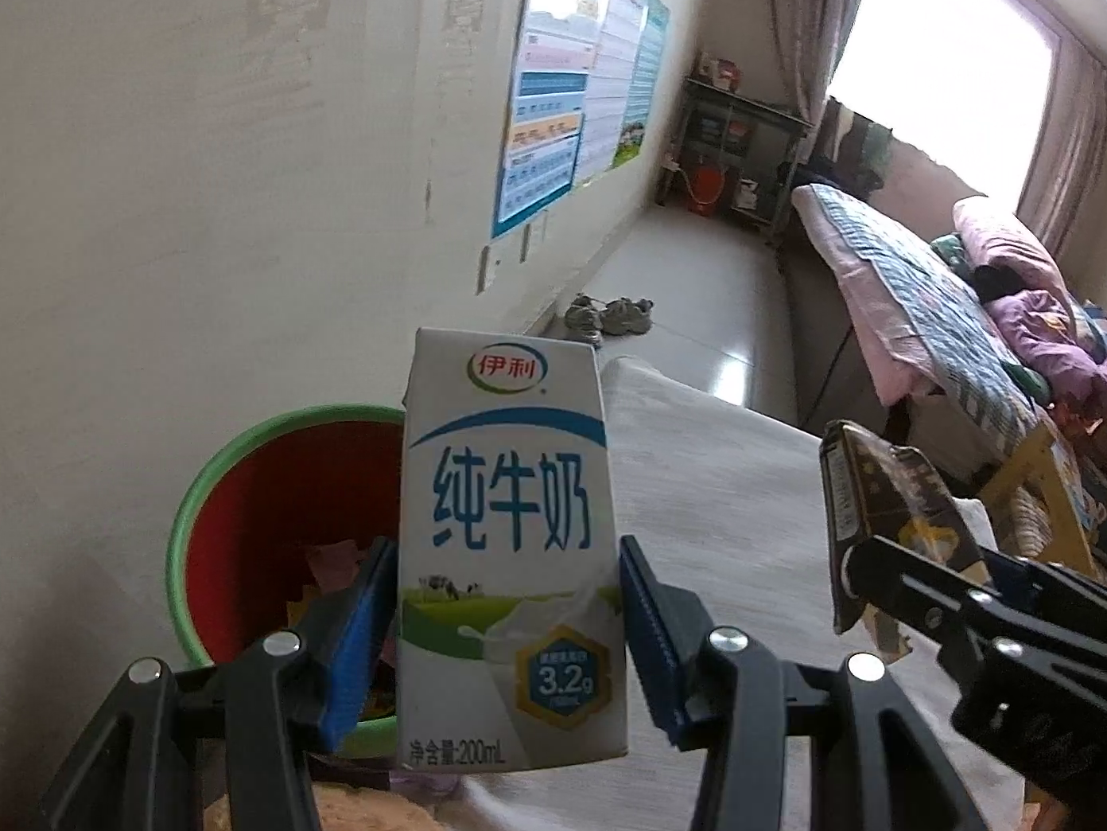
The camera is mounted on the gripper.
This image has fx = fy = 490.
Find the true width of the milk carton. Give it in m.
0.050
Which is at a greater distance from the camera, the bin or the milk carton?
bin
